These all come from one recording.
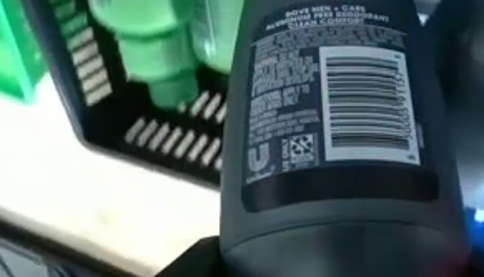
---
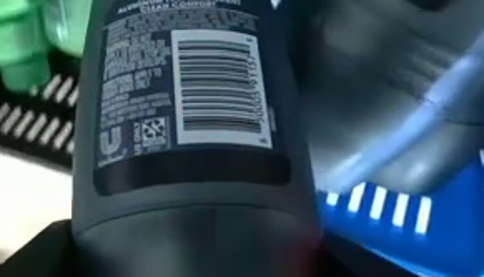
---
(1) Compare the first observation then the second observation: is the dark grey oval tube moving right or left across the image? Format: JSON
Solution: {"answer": "left"}
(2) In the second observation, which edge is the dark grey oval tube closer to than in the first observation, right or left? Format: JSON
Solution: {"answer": "left"}
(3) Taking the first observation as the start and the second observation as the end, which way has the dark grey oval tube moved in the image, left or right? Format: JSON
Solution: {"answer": "left"}
